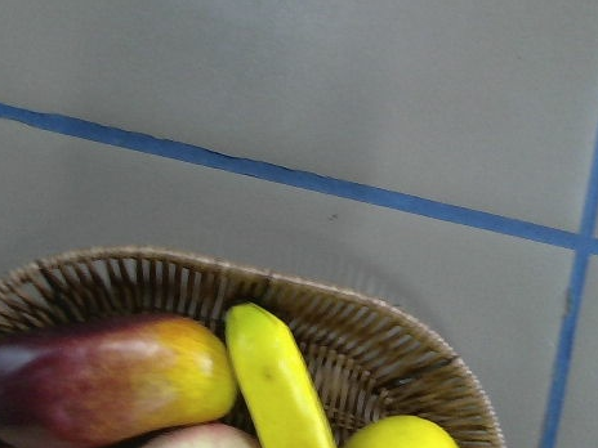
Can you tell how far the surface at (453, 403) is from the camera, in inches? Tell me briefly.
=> Somewhere near 12.5 in.
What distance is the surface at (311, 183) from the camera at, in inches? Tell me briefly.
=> Its depth is about 13.6 in.
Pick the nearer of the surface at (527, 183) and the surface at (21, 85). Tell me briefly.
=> Pretty sure it's the surface at (21, 85).
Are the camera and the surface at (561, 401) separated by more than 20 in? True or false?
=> false
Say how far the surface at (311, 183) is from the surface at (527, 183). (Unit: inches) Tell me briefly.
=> Best guess: 5.3 in.
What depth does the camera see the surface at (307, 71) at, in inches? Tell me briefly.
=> It's roughly 13.7 in from the lens.
